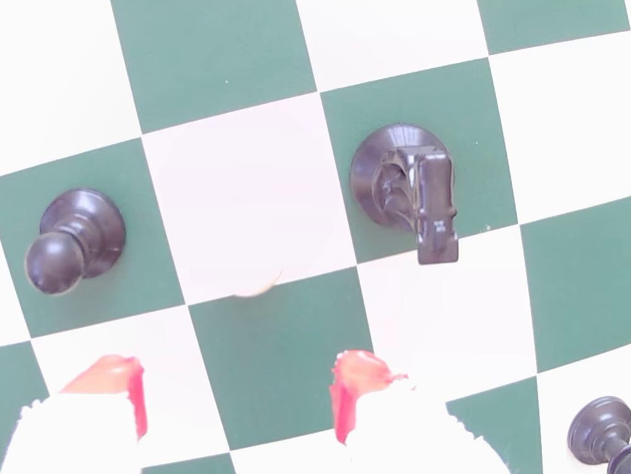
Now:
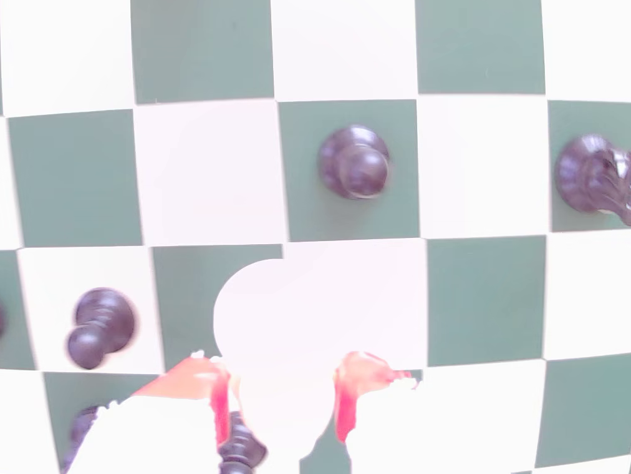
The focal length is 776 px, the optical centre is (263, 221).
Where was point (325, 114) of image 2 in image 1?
[42, 182]
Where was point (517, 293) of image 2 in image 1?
[336, 344]
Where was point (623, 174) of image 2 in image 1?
[416, 186]
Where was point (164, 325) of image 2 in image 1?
out of view
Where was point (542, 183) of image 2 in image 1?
[335, 204]
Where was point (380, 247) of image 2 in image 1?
[144, 324]
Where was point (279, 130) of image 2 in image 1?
out of view
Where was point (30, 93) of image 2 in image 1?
out of view
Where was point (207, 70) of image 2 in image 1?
out of view
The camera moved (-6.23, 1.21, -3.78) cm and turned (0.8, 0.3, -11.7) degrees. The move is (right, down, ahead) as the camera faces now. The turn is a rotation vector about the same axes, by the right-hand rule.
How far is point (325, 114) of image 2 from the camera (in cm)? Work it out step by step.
Same point in image 1: (42, 182)
Lens distortion: too large to triangulate
Depth by eye ≈ 19.8 cm
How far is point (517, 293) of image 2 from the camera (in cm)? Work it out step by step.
Same point in image 1: (336, 344)
Lens distortion: too large to triangulate
Depth by eye ≈ 20.7 cm
